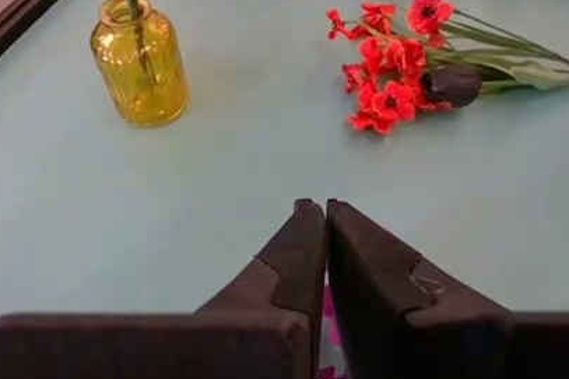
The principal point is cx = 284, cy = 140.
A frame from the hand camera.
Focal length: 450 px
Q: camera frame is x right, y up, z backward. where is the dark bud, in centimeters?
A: (13.0, 4.4, -35.6)
